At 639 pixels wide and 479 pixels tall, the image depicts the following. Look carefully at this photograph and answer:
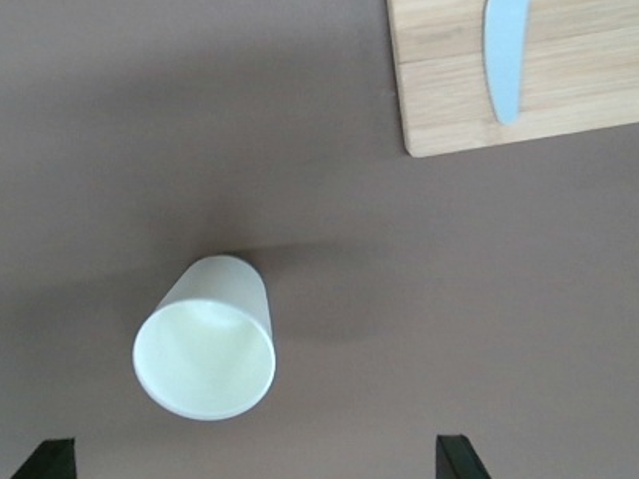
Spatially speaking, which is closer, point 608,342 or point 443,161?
point 443,161

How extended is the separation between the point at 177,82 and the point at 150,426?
0.801 ft

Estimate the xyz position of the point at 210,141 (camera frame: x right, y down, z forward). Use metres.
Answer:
(-0.065, -0.059, 0.360)

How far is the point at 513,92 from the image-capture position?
1.125 feet

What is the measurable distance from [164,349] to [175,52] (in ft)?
0.566

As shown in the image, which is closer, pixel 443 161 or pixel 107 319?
pixel 443 161

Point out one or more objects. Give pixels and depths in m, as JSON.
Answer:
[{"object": "white cup", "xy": [206, 341], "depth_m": 0.387}]

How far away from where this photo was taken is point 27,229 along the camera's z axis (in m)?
0.378

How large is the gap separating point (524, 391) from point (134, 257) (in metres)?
0.280

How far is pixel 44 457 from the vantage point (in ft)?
0.444

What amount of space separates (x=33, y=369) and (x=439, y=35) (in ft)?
1.123

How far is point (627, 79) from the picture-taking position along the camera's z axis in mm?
345

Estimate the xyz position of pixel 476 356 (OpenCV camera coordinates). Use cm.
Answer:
(10.6, 7.9, 41.8)

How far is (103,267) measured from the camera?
0.389 meters

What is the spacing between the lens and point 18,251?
1.257 feet

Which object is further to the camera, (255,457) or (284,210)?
(255,457)

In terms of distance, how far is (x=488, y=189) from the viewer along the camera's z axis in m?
0.374

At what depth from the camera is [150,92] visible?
349 mm
